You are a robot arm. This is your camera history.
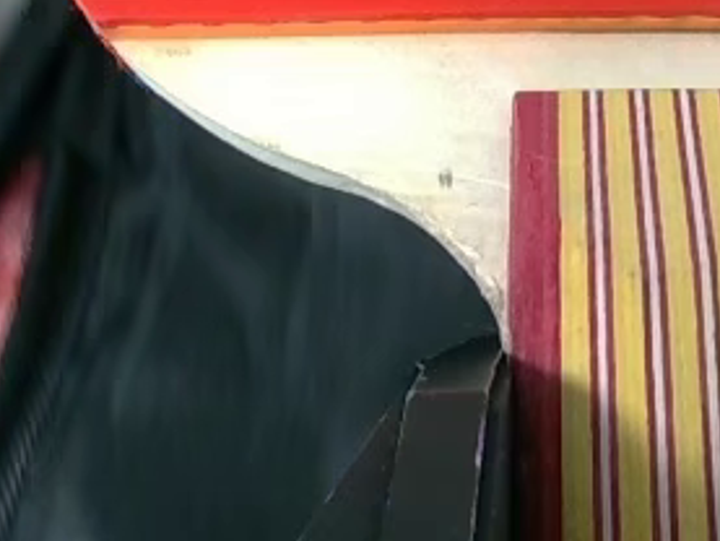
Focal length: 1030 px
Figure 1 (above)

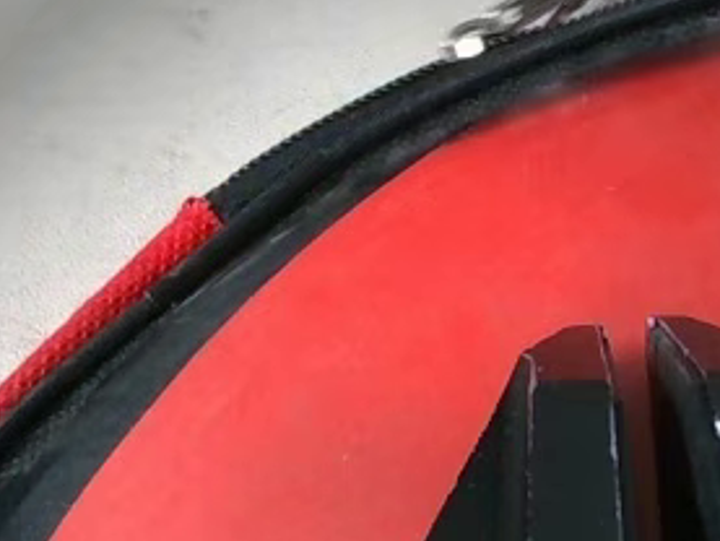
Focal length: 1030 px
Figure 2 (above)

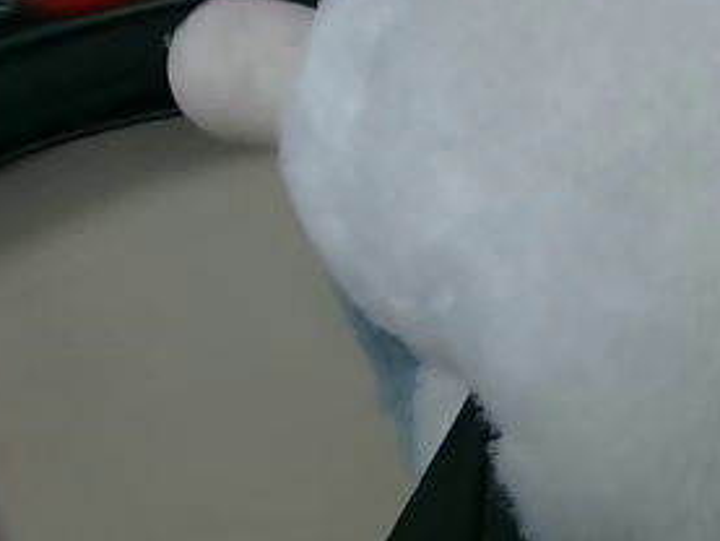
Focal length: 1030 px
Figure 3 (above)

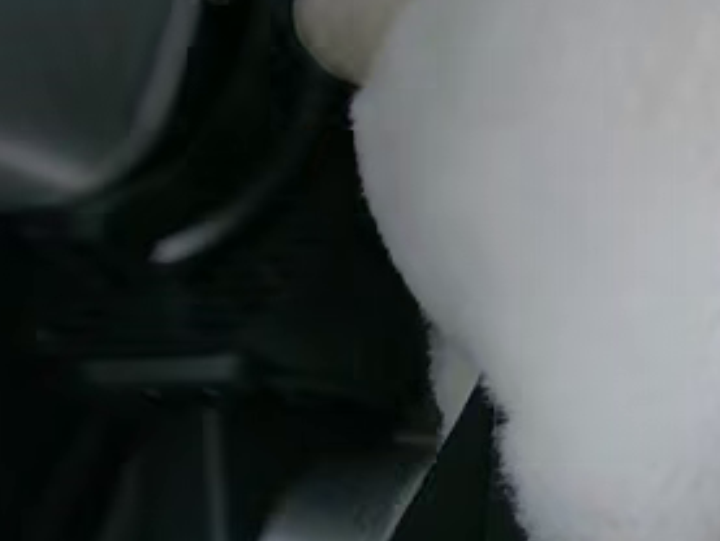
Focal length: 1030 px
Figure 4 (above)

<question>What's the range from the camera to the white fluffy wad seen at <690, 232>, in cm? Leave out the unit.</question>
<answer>5.9</answer>
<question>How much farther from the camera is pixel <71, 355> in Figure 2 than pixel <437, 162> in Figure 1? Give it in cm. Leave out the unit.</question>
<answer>2.1</answer>
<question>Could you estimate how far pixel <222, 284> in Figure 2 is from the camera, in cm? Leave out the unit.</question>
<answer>12.2</answer>
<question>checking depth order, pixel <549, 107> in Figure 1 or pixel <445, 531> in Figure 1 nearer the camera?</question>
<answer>pixel <445, 531> in Figure 1</answer>
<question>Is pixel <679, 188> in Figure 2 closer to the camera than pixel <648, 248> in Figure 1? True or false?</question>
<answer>False</answer>
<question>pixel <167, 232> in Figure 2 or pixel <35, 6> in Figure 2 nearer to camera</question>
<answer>pixel <167, 232> in Figure 2</answer>
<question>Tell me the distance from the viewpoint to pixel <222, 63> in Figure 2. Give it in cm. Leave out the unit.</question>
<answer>17.2</answer>
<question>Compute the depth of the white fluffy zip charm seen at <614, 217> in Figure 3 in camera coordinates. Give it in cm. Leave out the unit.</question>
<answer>6.1</answer>
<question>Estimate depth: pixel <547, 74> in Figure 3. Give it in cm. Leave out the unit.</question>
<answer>6.6</answer>
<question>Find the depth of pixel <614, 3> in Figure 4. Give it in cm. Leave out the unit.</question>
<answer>6.5</answer>
